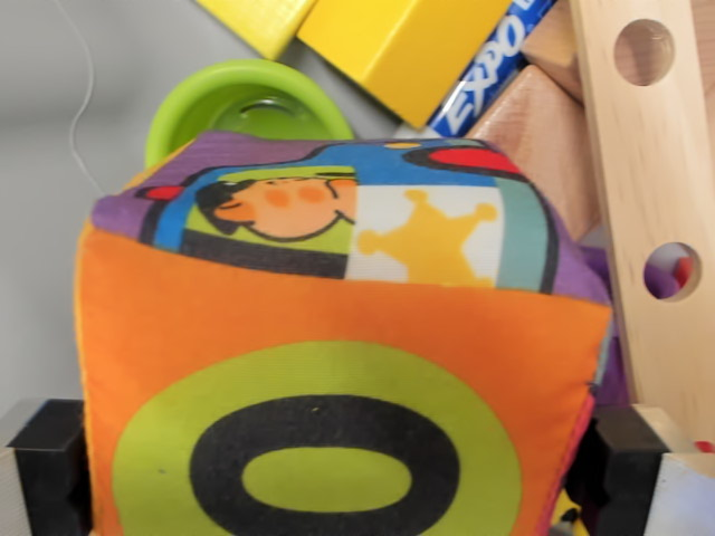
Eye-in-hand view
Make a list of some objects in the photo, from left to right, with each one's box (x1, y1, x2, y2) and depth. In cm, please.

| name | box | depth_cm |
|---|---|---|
| green plastic cup | [145, 59, 353, 168] | 16.4 |
| yellow block | [298, 0, 511, 127] | 14.4 |
| blue Expo marker | [421, 0, 555, 137] | 16.1 |
| natural wooden block | [468, 66, 599, 239] | 16.0 |
| natural wooden block | [523, 0, 715, 102] | 15.0 |
| wooden plank with holes | [571, 0, 715, 440] | 13.0 |

